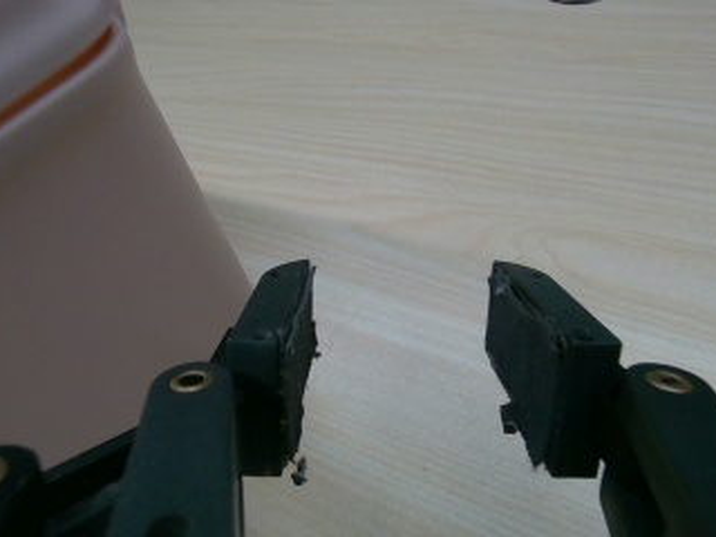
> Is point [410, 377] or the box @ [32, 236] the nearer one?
the box @ [32, 236]
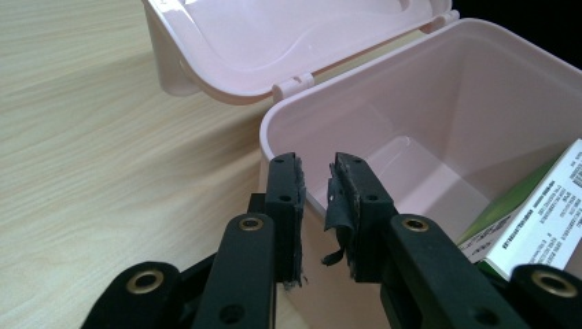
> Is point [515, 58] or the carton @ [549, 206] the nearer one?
the carton @ [549, 206]
